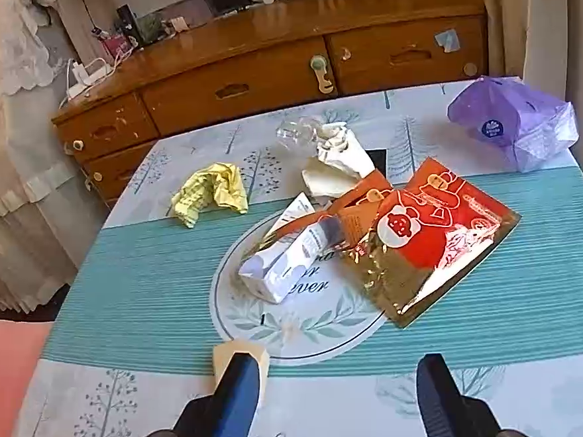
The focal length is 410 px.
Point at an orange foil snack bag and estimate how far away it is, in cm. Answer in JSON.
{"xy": [432, 229], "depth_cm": 36.4}
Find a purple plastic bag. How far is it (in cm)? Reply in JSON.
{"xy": [528, 124], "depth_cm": 37.8}
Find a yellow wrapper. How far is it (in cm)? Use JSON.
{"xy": [215, 184], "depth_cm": 47.8}
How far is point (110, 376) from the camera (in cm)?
37.3
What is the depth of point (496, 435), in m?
0.079
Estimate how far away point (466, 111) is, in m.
0.438
